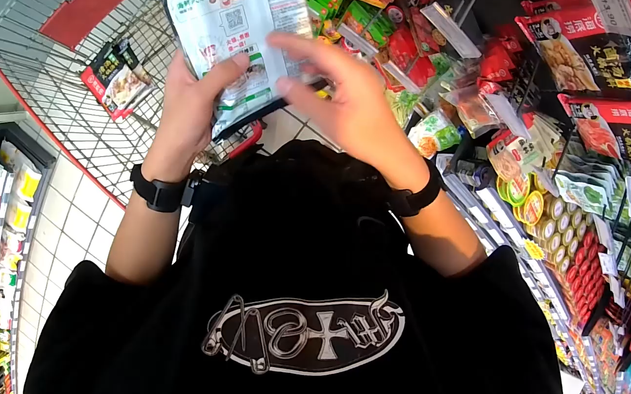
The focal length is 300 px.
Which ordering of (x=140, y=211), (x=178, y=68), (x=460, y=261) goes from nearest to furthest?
(x=178, y=68), (x=140, y=211), (x=460, y=261)

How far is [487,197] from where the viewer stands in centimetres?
74.6

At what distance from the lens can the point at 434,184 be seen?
27.5 centimetres

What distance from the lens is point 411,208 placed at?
0.943ft

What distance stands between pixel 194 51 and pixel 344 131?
149 millimetres

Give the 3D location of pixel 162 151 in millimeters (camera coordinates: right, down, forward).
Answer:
(-141, -44, 254)

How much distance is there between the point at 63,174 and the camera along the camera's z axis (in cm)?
119.2

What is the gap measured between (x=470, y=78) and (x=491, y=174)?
0.32m

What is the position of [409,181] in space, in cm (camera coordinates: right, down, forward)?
(8.6, -1.4, 27.0)

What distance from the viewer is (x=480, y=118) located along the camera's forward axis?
517mm

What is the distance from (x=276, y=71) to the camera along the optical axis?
11.02 inches

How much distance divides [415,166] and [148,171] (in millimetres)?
254

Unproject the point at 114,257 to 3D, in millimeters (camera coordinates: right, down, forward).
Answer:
(-235, 70, 295)

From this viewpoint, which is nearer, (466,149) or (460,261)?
(460,261)

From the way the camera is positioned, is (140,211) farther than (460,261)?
No

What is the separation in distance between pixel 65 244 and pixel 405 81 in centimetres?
184.3

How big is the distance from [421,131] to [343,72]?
0.85 m

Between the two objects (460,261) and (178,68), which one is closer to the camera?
(178,68)

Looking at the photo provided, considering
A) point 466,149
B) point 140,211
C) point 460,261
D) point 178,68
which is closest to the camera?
point 178,68

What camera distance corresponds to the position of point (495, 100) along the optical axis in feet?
1.31

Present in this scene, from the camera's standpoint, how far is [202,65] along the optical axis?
24.0cm

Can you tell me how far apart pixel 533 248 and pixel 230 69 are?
39.37 inches

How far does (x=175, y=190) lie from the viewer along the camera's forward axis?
0.29 metres
